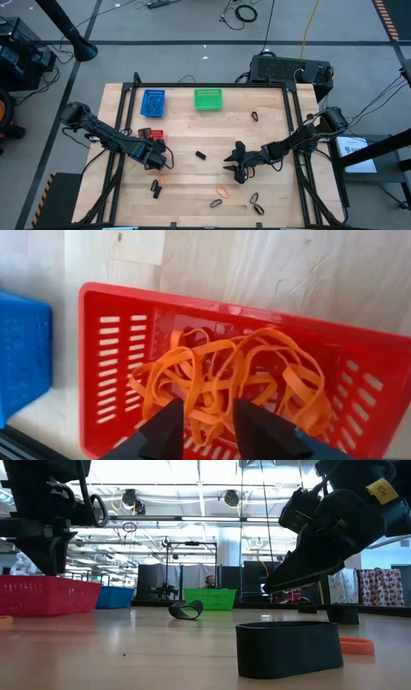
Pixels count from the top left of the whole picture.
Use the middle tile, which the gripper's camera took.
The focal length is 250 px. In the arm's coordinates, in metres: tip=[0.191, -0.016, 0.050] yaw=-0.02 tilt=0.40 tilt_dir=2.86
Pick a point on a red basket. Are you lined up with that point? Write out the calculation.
Red basket: pixel (114, 344)
Spot straight below the gripper: (227, 386)
Error right in the picture ≈ -0.073 m
Error up in the picture ≈ 0.022 m
Picture right, in the arm's axes = (cos(yaw), sin(yaw)) = (cos(-0.02), sin(-0.02)) = (1.000, -0.020)
Picture up, in the arm's axes = (-sin(yaw), cos(yaw)) = (0.020, 1.000)
Move = error right × picture right + error up × picture up = -0.073 × (1.000, -0.020) + 0.022 × (0.020, 1.000) = (-0.073, 0.023) m
New position = tip + move = (0.191, -0.016) + (-0.073, 0.023) = (0.118, 0.007) m
Length of the move = √((-0.073)² + 0.023²) = 0.077 m
Lined up (within 0.02 m)? 0.077 ≥ 0.02, so no
